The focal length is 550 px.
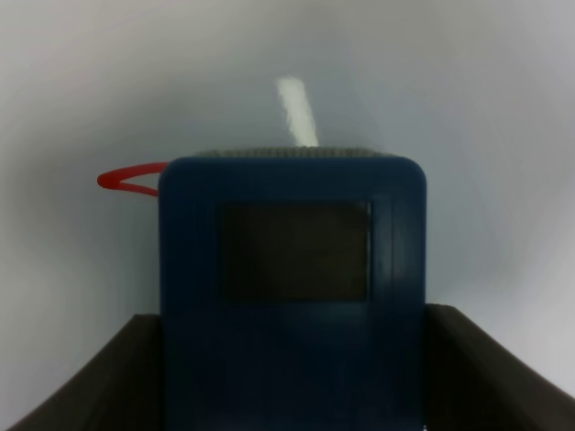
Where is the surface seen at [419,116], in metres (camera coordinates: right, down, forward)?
(0.035, -0.026, 0.146)

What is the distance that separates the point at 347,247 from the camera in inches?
4.36

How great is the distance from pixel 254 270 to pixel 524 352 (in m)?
0.09

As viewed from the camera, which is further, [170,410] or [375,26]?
[375,26]

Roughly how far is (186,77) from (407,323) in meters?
0.08

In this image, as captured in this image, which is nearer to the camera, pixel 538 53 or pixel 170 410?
pixel 170 410

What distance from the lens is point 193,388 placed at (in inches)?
4.35

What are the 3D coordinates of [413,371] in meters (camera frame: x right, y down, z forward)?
(0.025, 0.032, 0.112)

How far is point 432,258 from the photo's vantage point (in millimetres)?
149

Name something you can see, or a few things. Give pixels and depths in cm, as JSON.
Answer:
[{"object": "eraser", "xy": [292, 300], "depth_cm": 11.1}]

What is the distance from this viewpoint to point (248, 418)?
0.11 m

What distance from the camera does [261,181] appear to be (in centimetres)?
10.9

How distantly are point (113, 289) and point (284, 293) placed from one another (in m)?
0.06

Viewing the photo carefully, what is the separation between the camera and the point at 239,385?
111 mm

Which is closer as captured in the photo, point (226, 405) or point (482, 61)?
point (226, 405)

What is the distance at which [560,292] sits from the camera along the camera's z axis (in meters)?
0.15

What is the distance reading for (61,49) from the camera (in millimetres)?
138

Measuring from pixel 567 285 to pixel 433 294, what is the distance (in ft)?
0.12
